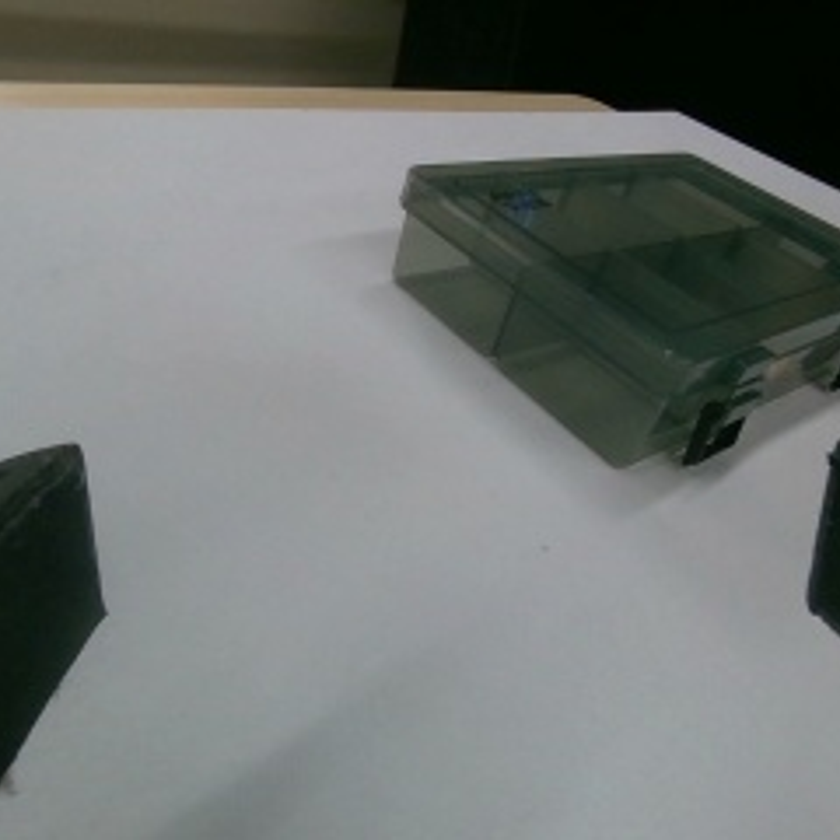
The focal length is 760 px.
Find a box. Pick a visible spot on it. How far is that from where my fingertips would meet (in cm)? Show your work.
Where the fingertips would meet: pixel (443, 470), depth ≈ 11.4 cm
Box: pixel (656, 299), depth ≈ 25.6 cm
Ahead = object depth − fingertip depth = 25.6 − 11.4 = 14.2 cm
Right of the fingertips ≈ 8.4 cm
Down from the fingertips ≈ -4.8 cm
Total distance = √(ahead² + right² + down²) = √(14.2² + 8.4² + (-4.8)²) = 17.2 cm
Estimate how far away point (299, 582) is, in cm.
18.5
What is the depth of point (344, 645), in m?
0.174
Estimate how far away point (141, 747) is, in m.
0.146
